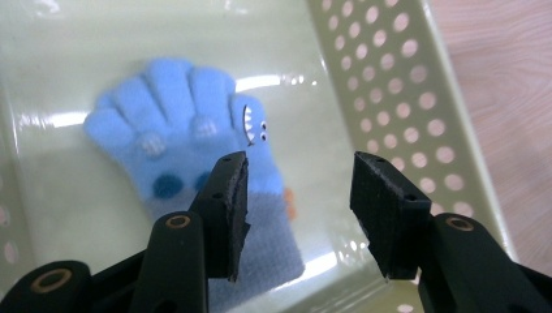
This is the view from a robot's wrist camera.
Input: How far into the scene is the spot at pixel (254, 240), counting from the camera? Measure in centimetres. Round it. Answer in a sentence.
Output: The spot at pixel (254, 240) lies at roughly 15 cm from the camera.
Input: How far into the scene is the spot at pixel (138, 34), counting from the camera? Measure in centimetres. Round it. Answer in a sentence.
Output: The spot at pixel (138, 34) lies at roughly 17 cm from the camera.
Input: How far into the scene is the spot at pixel (395, 269), counting from the camera? Measure in centimetres. Round it. Answer in a sentence.
Output: The spot at pixel (395, 269) lies at roughly 7 cm from the camera.
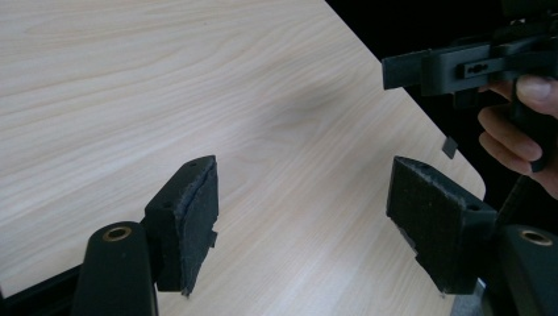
Input: How far into the scene is the spot at pixel (287, 274), counting from the camera? Measure in centimetres. Round it. Answer in a sentence.
Output: The spot at pixel (287, 274) lies at roughly 22 cm from the camera.
Input: How far into the scene is the spot at pixel (488, 80), counting from the camera? Measure in centimetres. Round it. Answer in a sentence.
Output: The spot at pixel (488, 80) lies at roughly 17 cm from the camera.
Input: How far into the scene is the spot at pixel (182, 100), counting from the camera? Measure in centimetres. Round it. Answer in a sentence.
Output: The spot at pixel (182, 100) lies at roughly 25 cm from the camera.
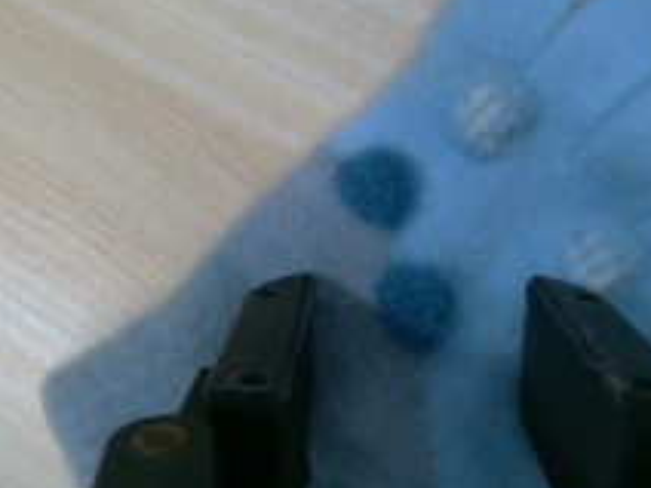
Input: How far into the scene is the spot at pixel (409, 136), counting from the camera? Measure in centimetres. Round it. Answer in a sentence.
Output: The spot at pixel (409, 136) lies at roughly 12 cm from the camera.
Input: How far into the scene is the spot at pixel (87, 412), counting from the camera? Measure in centimetres. Round it. Answer in a sentence.
Output: The spot at pixel (87, 412) lies at roughly 12 cm from the camera.
Input: How far into the scene is the spot at pixel (182, 265), counting from the camera? Measure in centimetres. Round it. Answer in a sentence.
Output: The spot at pixel (182, 265) lies at roughly 12 cm from the camera.
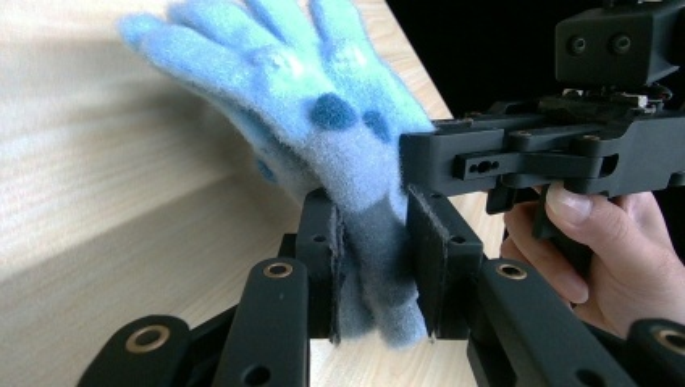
Input: How far into the scene is the spot at pixel (459, 334), counting from the camera? Measure in centimetres. Round it. Answer in a sentence.
Output: The spot at pixel (459, 334) lies at roughly 7 cm from the camera.
Input: How far into the scene is the spot at pixel (155, 187), counting from the camera? Measure in centimetres. Round it. Answer in a sentence.
Output: The spot at pixel (155, 187) lies at roughly 12 cm from the camera.
Input: How far into the scene is the spot at pixel (247, 73), counting from the camera? Measure in centimetres. Round it. Answer in a sentence.
Output: The spot at pixel (247, 73) lies at roughly 9 cm from the camera.
